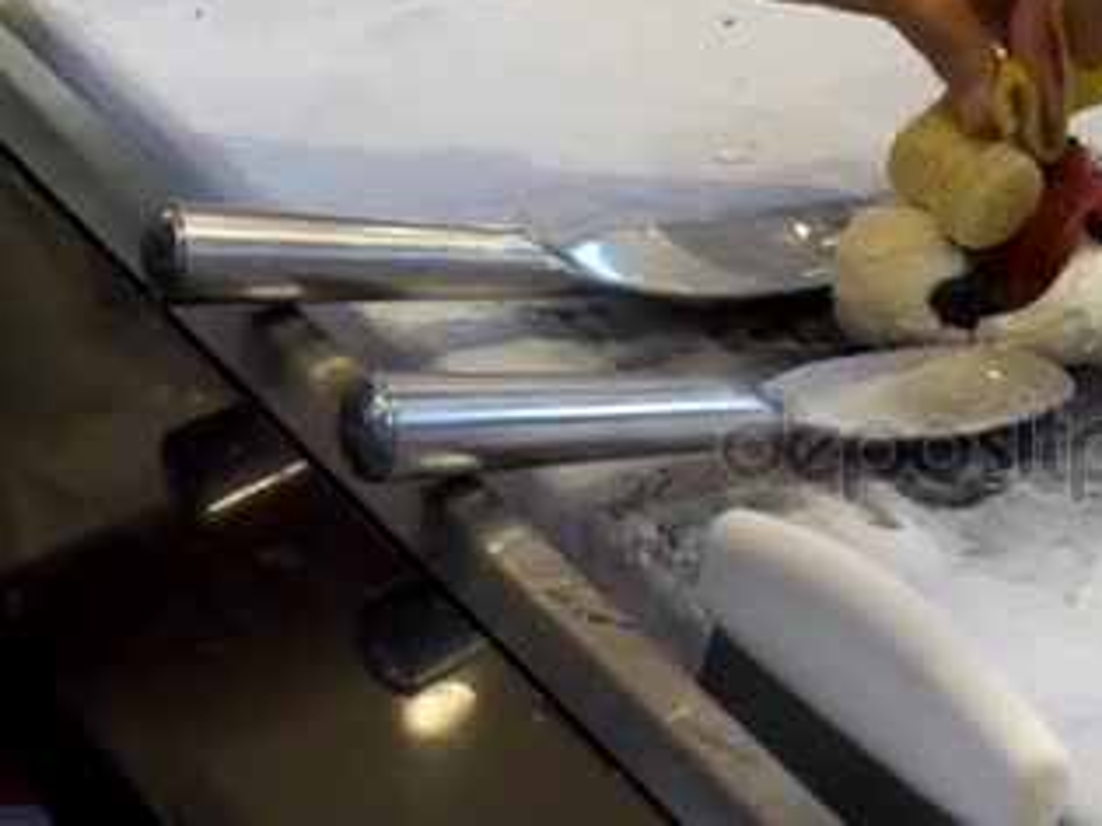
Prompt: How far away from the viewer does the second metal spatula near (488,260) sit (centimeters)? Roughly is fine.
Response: 158 centimeters.

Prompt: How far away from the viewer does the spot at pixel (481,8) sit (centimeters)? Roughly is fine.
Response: 182 centimeters.

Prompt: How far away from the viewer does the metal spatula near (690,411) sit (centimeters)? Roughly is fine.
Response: 151 centimeters.

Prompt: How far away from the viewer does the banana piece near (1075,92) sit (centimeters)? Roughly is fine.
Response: 162 centimeters.

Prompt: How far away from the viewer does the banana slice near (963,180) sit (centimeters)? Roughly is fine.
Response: 159 centimeters.

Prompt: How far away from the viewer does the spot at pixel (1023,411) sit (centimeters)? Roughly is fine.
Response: 154 centimeters.

